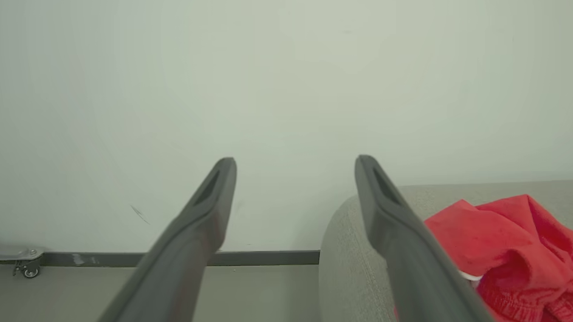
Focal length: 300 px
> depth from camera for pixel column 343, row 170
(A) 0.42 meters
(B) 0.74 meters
B
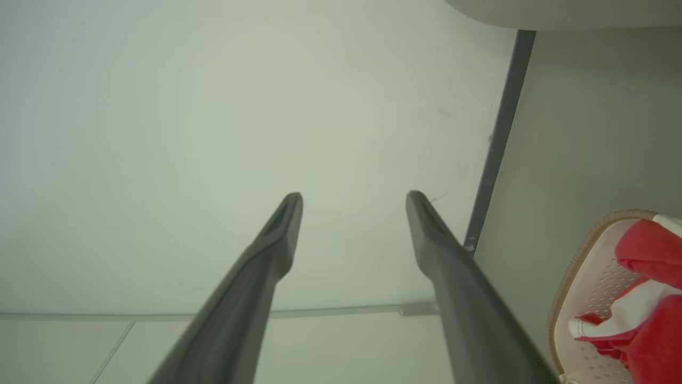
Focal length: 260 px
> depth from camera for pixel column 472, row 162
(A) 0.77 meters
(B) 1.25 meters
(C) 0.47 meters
A
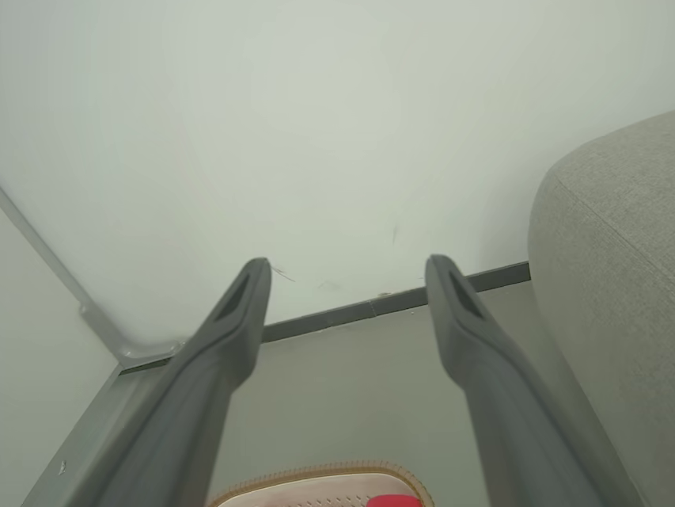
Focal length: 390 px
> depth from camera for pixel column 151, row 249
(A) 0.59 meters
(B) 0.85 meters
B
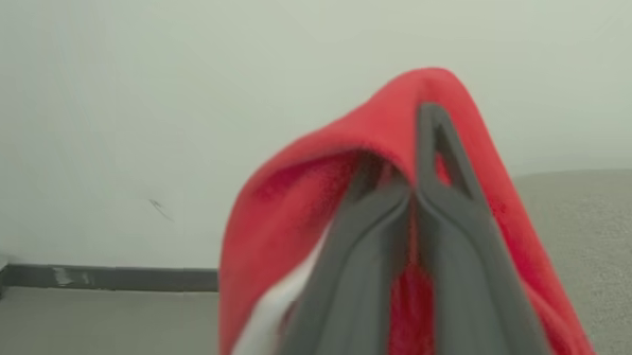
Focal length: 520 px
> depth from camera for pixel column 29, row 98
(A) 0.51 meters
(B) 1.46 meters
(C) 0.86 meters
C
